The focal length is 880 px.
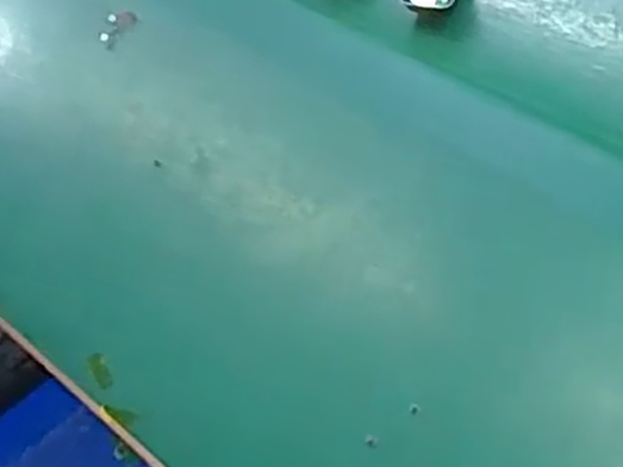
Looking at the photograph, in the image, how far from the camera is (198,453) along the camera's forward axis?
0.478 m

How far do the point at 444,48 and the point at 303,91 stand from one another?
0.349 ft

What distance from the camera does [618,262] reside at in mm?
482

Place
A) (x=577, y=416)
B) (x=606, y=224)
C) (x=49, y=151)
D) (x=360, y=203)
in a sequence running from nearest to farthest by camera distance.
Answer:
(x=577, y=416)
(x=606, y=224)
(x=360, y=203)
(x=49, y=151)

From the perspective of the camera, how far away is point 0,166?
0.626 meters

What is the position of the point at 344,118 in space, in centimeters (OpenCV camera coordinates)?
(2.3, -7.8, 60.1)

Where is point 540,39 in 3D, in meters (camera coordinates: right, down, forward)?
(0.163, -0.139, 0.608)

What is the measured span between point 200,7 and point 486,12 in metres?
0.230

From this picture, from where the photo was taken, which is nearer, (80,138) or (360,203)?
(360,203)

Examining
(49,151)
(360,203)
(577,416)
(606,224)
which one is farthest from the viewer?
(49,151)

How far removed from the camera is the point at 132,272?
0.557 m

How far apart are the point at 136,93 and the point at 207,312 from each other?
0.649 feet

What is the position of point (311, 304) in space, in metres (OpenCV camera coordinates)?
(0.002, 0.040, 0.518)

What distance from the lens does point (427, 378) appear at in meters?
0.471

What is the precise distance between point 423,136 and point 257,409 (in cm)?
20.4

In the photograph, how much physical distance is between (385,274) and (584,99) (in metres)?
0.182

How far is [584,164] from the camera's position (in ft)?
1.730

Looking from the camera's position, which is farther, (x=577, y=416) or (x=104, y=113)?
(x=104, y=113)

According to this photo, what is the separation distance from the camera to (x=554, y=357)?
462 millimetres

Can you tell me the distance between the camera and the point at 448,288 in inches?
19.64

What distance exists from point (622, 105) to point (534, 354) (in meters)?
0.188

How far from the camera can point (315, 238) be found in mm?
542

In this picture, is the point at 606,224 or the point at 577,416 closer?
the point at 577,416
